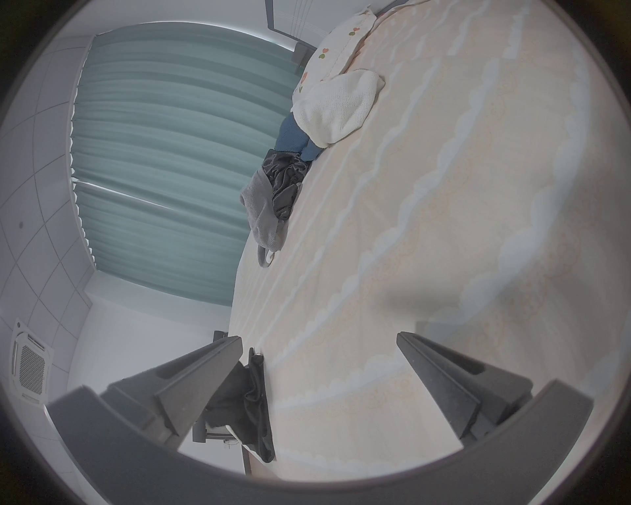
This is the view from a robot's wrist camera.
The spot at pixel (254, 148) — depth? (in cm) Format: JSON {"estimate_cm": 126.4}
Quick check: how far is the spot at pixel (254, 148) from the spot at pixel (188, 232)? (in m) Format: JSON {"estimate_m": 1.161}
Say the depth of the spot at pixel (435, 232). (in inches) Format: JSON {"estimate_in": 3.7}
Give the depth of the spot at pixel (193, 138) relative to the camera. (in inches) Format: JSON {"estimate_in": 41.5}
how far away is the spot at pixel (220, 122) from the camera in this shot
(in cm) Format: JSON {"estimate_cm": 104.4}
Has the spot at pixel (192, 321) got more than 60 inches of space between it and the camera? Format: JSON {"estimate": true}
